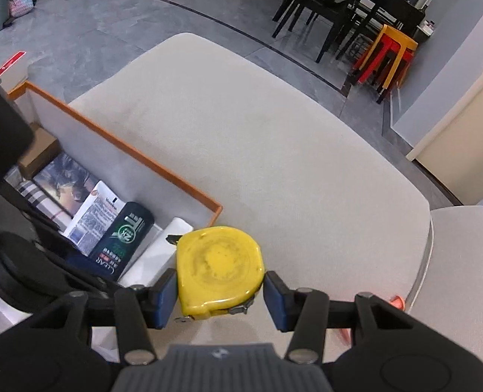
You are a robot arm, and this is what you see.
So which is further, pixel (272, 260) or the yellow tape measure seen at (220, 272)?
Pixel (272, 260) is more distant.
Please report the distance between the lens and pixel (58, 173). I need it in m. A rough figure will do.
I'd say 0.30 m.
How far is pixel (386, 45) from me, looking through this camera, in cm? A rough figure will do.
Its depth is about 152 cm.
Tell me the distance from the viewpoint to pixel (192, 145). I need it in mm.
Roughly 336 mm from the viewpoint.
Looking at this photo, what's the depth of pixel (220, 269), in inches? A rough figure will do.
Pixel (220, 269) sits about 5 in away.
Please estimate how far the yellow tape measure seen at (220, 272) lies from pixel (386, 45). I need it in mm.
Roughly 2033 mm in a straight line.
